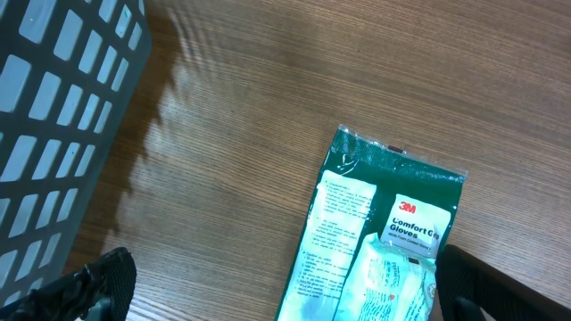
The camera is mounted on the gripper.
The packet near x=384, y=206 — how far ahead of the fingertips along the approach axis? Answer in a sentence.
Ignoring sideways offset, the packet near x=384, y=206 is ahead of the fingertips along the tool axis by 15.5cm.

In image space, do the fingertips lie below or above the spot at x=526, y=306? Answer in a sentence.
In the shot, the fingertips are above the spot at x=526, y=306.

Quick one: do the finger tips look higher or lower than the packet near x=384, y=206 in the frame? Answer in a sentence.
The finger tips are lower in the frame.

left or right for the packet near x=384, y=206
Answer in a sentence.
To bring the tool in line with the packet near x=384, y=206, nudge it right.

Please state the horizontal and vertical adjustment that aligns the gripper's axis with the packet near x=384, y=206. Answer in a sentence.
To line the gripper up with the packet near x=384, y=206 in its own frame, it should move 9.2cm to the right and 8.6cm down.

